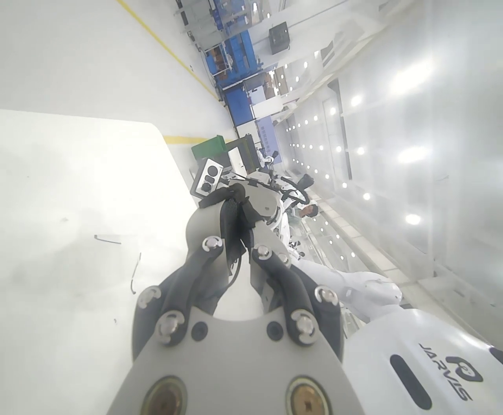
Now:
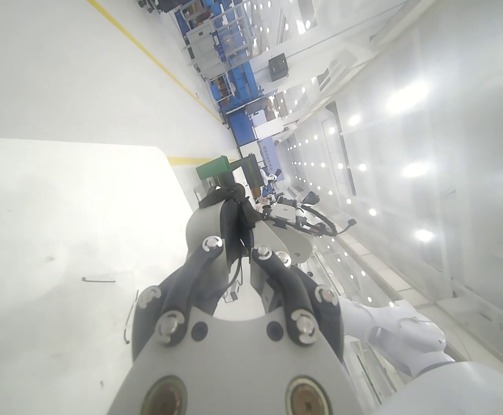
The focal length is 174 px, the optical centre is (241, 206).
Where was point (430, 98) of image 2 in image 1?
[434, 79]
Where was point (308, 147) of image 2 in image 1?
[307, 128]
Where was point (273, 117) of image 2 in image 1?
[273, 94]
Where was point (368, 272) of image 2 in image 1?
[357, 254]
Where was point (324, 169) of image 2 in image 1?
[322, 152]
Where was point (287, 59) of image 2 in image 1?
[289, 29]
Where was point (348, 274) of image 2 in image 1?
[338, 256]
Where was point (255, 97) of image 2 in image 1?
[254, 71]
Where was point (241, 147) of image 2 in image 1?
[238, 127]
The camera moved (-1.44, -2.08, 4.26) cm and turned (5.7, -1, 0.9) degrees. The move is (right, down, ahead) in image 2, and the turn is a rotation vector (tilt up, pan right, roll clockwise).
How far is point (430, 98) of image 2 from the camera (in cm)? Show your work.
In image 1: (434, 79)
Lens distortion: small
With the camera's turn undone = (434, 79) rotated by (-5.7, 1, -0.9) degrees = (426, 99)
Disparity in x = 426 − 430 = -4 px, too small to triangulate
Depth by eye ≈ 334.2 cm
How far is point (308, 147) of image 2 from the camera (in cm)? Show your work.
In image 1: (307, 128)
Lens distortion: small
With the camera's turn undone = (307, 128) rotated by (-5.7, 1, -0.9) degrees = (307, 147)
Disparity in x = 307 − 308 = -1 px, too small to triangulate
Depth by eye ≈ 702.7 cm
